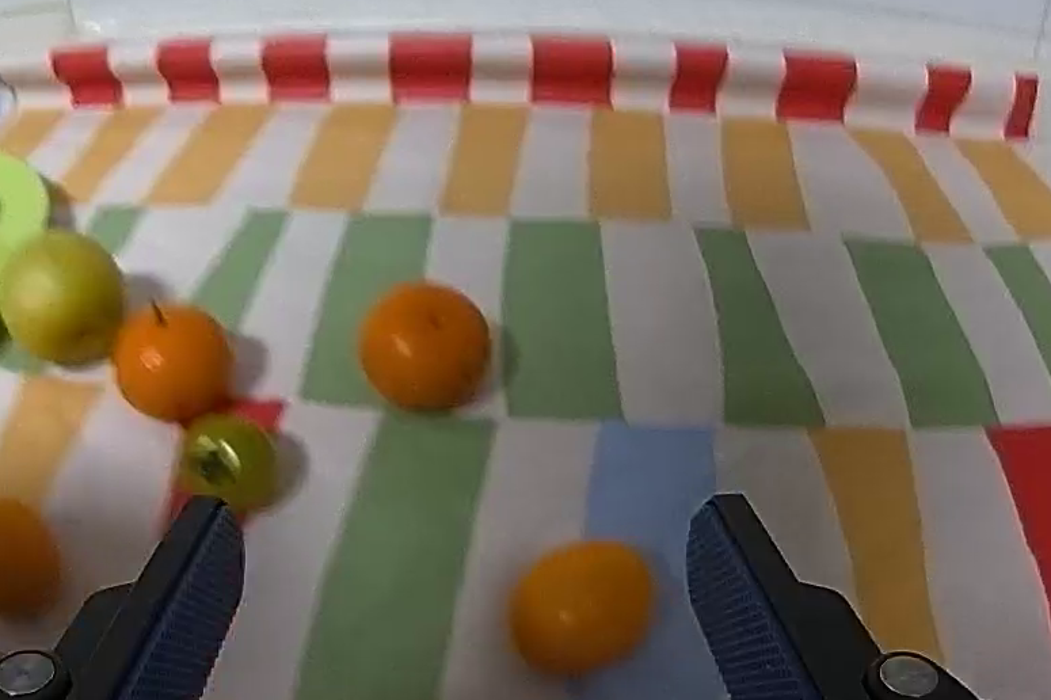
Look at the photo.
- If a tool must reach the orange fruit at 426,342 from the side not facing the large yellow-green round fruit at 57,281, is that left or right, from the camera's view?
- Right.
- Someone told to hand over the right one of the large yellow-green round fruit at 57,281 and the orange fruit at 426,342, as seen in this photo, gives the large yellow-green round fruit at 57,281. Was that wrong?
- Yes.
